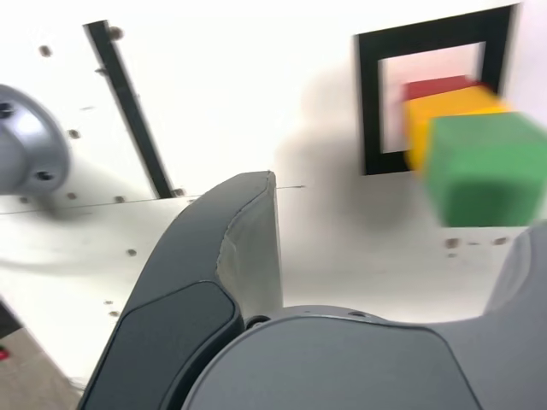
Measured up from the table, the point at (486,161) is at 12 centimeters.
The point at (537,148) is 12 centimeters above the table.
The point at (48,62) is 0 centimeters above the table.
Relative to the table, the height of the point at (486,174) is 12 centimeters.
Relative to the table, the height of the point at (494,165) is 12 centimeters.
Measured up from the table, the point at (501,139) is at 12 centimeters.
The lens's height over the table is 26 centimeters.
